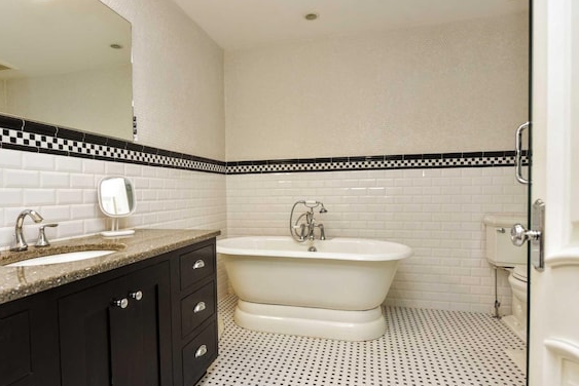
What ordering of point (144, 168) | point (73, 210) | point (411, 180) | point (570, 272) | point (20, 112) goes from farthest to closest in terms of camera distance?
point (411, 180) > point (144, 168) > point (73, 210) > point (20, 112) > point (570, 272)

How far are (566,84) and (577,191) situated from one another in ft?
0.71

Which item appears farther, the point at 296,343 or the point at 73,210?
the point at 296,343

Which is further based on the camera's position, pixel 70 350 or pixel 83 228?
pixel 83 228

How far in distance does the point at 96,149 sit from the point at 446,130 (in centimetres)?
282

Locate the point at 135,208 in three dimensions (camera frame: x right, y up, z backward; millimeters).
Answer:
(-965, -101, -1970)

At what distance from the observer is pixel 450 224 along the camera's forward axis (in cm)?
301

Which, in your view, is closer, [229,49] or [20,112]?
[20,112]

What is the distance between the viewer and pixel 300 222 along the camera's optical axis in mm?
3313

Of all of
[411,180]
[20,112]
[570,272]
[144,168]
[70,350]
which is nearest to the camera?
[570,272]

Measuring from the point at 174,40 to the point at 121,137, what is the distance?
1041mm

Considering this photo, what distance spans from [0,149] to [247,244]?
2.03 metres

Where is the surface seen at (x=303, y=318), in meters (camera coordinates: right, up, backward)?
(0.11, -0.98, -2.49)

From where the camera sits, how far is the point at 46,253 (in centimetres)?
134

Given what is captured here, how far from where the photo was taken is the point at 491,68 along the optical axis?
294 centimetres

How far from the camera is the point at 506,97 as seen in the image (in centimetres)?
292

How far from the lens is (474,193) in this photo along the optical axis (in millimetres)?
2975

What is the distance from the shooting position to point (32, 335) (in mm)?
847

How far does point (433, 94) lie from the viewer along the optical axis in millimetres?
3036

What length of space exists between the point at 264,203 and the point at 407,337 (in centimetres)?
178

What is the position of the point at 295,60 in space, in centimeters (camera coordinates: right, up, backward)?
(6, 134, -329)

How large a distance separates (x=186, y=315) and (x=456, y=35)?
318 cm

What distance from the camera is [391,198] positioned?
3.12 meters
